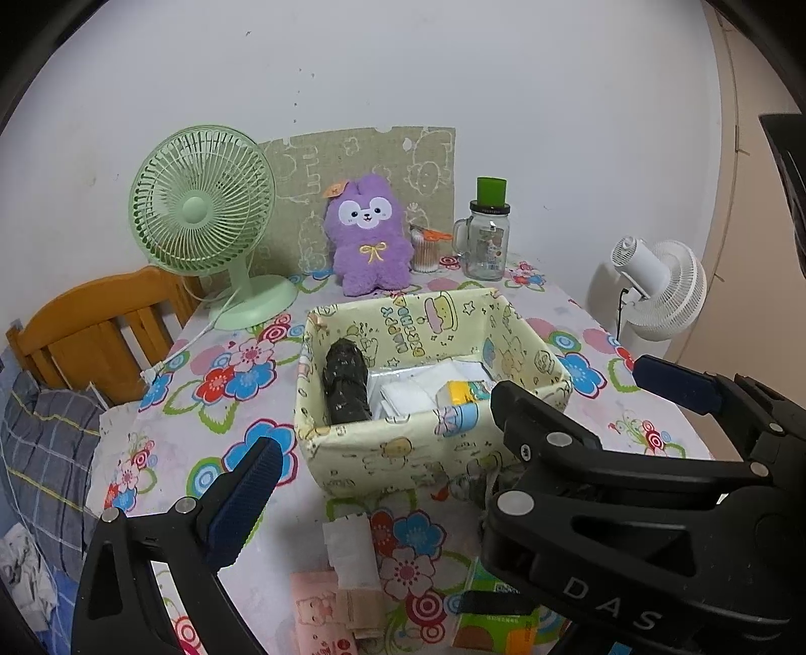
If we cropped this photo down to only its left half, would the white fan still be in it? No.
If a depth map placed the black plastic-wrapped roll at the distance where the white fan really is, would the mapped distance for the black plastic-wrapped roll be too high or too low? Too high.
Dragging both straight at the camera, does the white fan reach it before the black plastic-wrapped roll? No.
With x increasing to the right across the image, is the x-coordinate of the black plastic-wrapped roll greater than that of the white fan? No.
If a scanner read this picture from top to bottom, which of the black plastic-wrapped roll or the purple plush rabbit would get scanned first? The purple plush rabbit.
